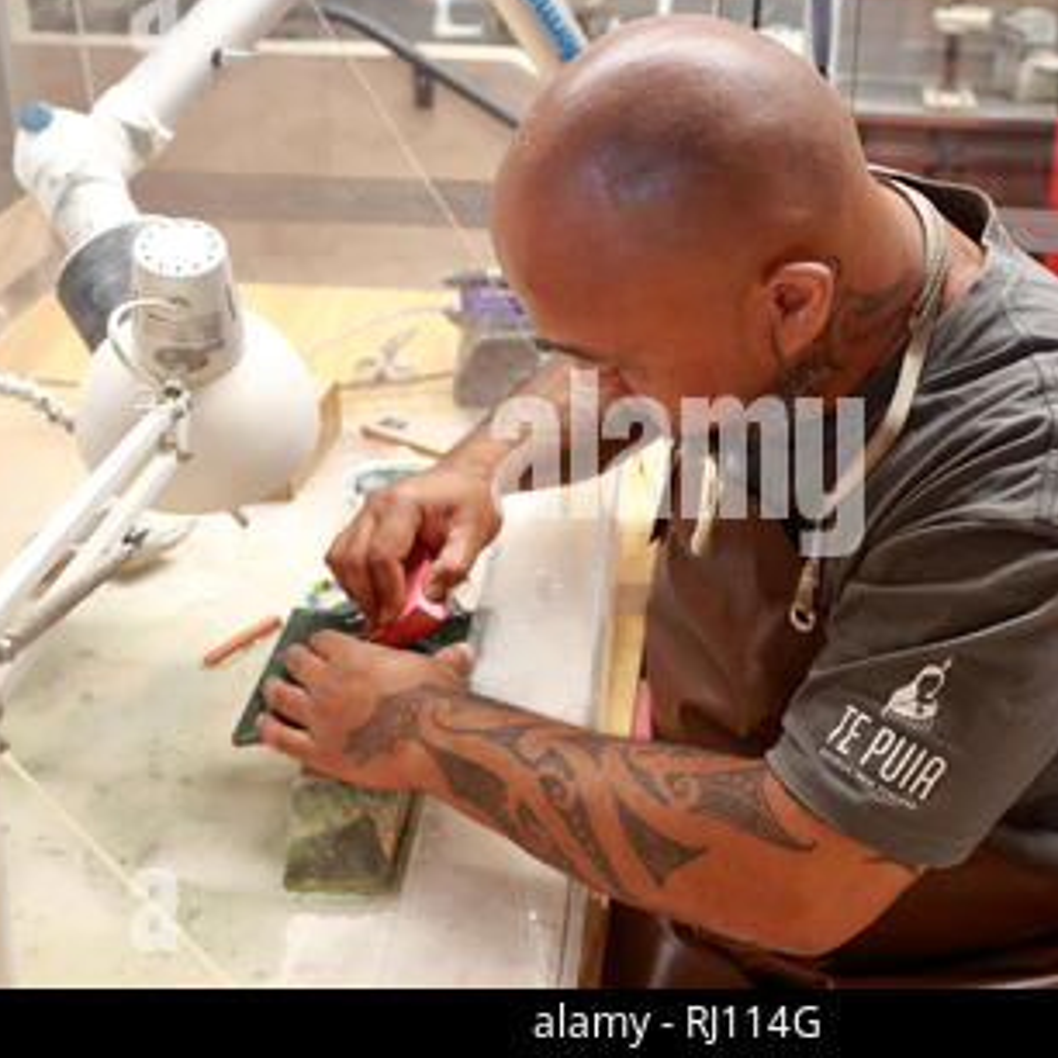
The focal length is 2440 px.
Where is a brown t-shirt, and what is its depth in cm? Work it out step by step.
Position in the image: (1004, 603)
Edge pixels: (962, 859), (983, 195)
Size in pixels = √((983 - 962)² + (859 - 195)²) = 664 px
True size ≈ 50.0 cm
Distance from the camera = focal length · true size / size in pixels = 2440 · 50.0 / 664 = 183.7 cm
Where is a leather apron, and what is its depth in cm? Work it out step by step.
Position in the image: (741, 710)
Edge pixels: (651, 592), (983, 987)
Size in pixels = √((983 - 651)² + (987 - 592)²) = 516 px
True size ≈ 43.5 cm
Distance from the camera = focal length · true size / size in pixels = 2440 · 43.5 / 516 = 205.7 cm
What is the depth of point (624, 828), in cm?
190.3
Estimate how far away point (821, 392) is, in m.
1.92
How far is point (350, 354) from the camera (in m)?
2.96
